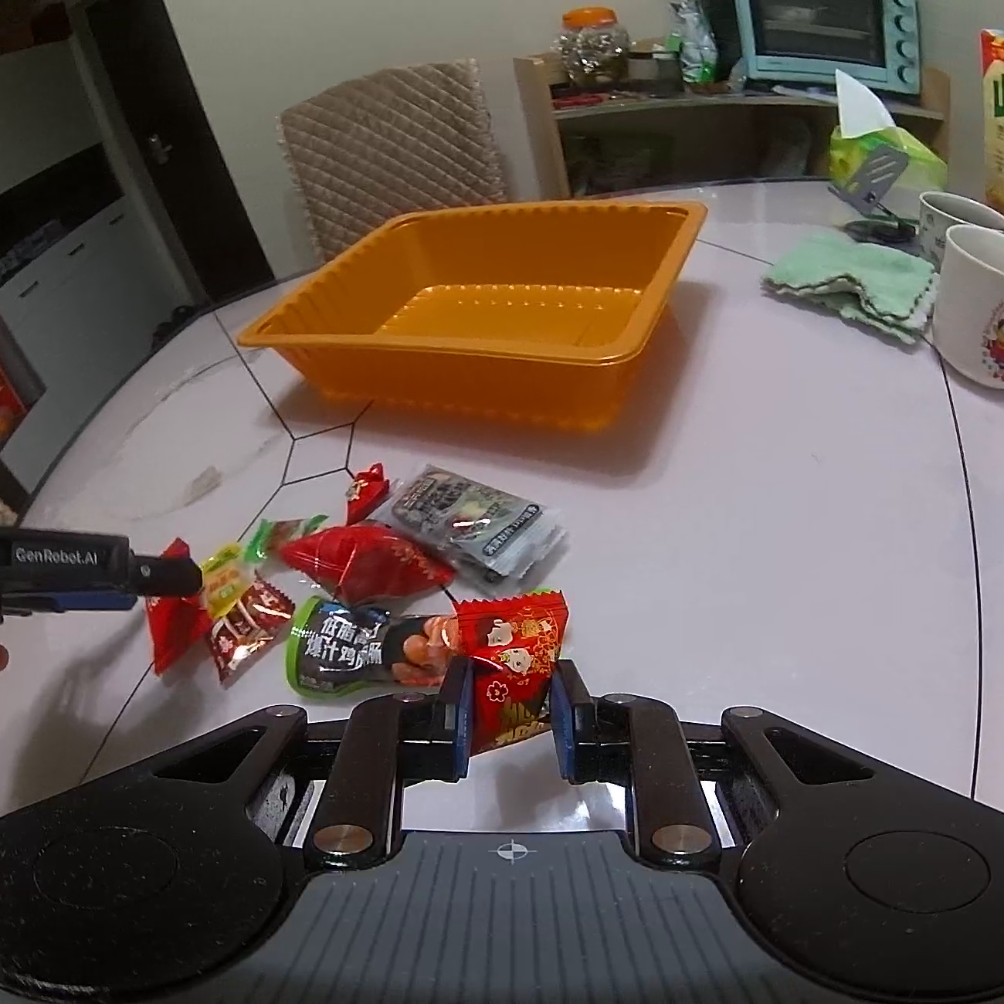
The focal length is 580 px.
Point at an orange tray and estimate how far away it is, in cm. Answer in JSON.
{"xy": [523, 311], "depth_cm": 41.4}
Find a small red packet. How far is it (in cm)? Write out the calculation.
Position in the image: (514, 635)
Endpoints: (510, 598), (525, 737)
Size in the image = √((525 − 510)² + (737 − 598)²) = 140 px
Actual size ≈ 3.5 cm
Depth = focal length × actual size / size in the image = 580 × 3.5 / 140 = 14.5 cm
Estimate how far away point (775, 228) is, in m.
0.456
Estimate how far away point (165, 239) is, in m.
2.431
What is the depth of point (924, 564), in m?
0.213
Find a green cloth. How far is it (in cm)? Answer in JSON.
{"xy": [880, 287], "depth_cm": 31.3}
